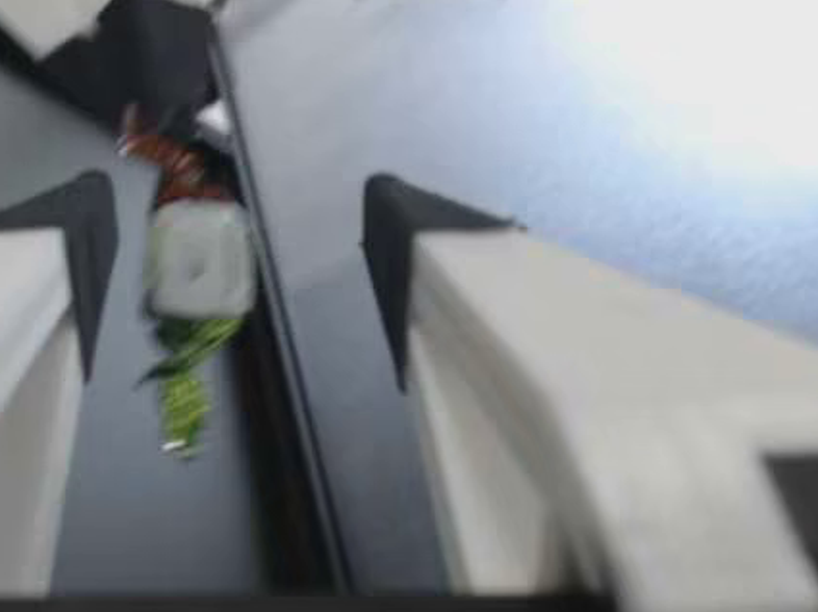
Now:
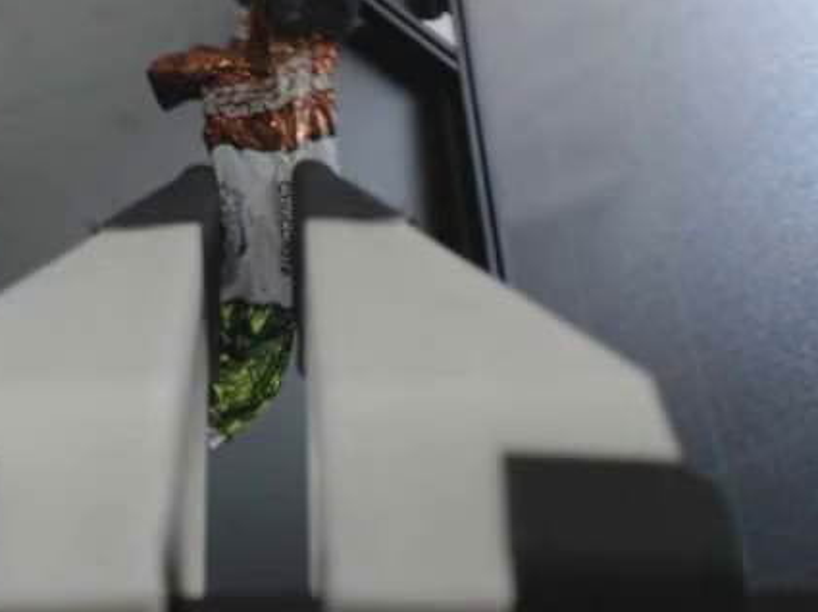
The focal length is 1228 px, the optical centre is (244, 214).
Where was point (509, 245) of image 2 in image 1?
[293, 306]
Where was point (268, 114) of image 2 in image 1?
moved
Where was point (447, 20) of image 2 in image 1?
[219, 110]
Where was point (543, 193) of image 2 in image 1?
[318, 257]
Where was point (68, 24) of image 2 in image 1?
out of view
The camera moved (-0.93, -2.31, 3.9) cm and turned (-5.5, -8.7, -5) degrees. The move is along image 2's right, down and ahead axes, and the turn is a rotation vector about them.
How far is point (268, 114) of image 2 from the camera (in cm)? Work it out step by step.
Same point in image 1: it moved, so can't triangulate
Depth by eye ~ 13.5 cm
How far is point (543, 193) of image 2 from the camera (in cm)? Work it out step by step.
Same point in image 1: (318, 257)
Lens distortion: small
Without the rotation = (318, 257) rotated by (5.5, 8.7, 5) degrees = (509, 153)
Parallax in y = 153 - 193 = -40 px
Pixels from centre = 153 - 214 = -61 px
Depth = (focal length * move down - pixels from centre * move ahead) / parallax = (1228 * (-2.31) - (-61) * 3.9) / (-40) = (-2836.68 - (-237.9)) / (-40) = -2598.78 / (-40) = 65.0 cm
